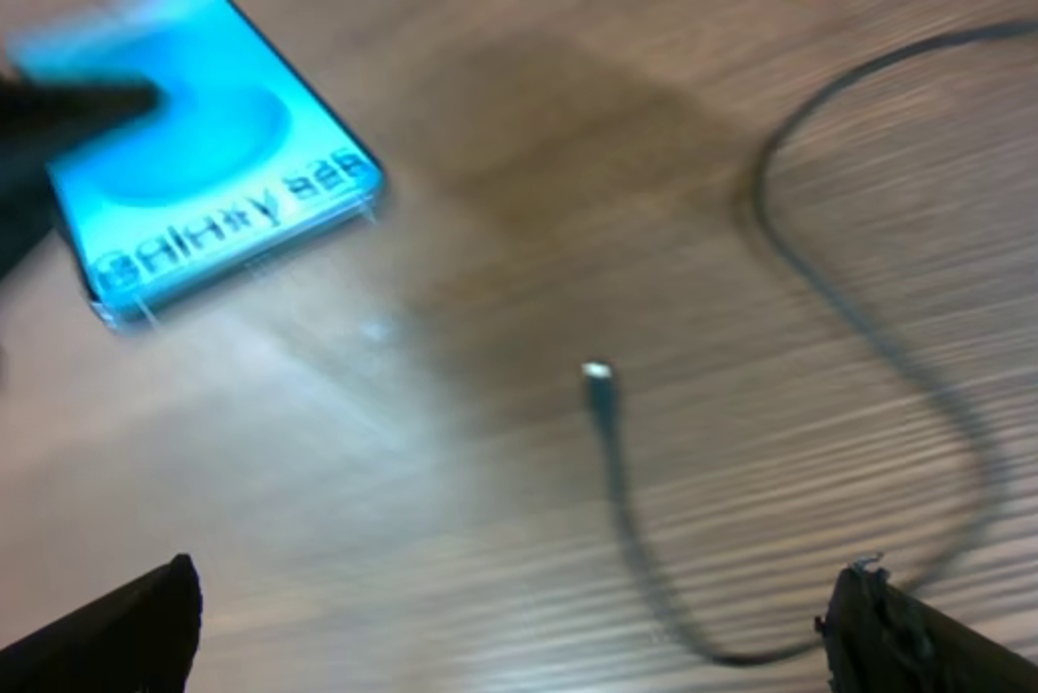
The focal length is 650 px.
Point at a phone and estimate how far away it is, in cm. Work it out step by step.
Location: (241, 169)
Opposite edges: (57, 188), (313, 93)
Size in the image = sqrt((313 - 57)**2 + (188 - 93)**2) = 273 px
Physical size ~ 6.6 cm
Depth = focal length * physical size / size in the image = 650 * 6.6 / 273 = 15.7 cm
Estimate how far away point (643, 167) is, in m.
0.33
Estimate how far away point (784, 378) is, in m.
0.31
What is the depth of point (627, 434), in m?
0.33
